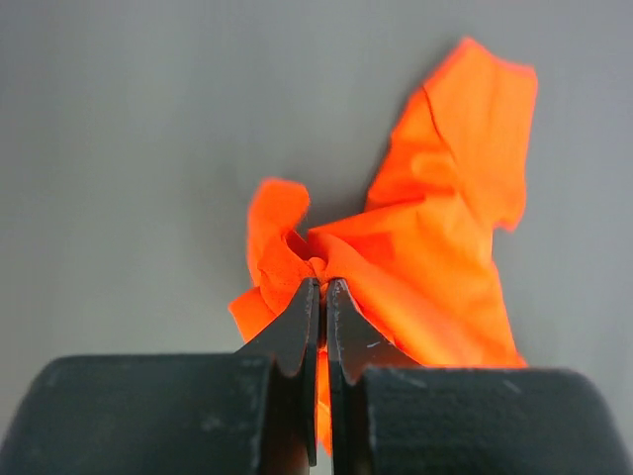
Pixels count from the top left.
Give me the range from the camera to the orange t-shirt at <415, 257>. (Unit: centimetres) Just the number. 32.2
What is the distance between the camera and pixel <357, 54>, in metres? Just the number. 0.324
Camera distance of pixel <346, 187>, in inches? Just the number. 13.1
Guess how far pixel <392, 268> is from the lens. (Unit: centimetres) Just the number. 31.3
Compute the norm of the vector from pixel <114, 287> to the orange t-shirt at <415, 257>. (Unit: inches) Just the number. 9.4
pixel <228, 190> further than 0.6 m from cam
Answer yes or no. No
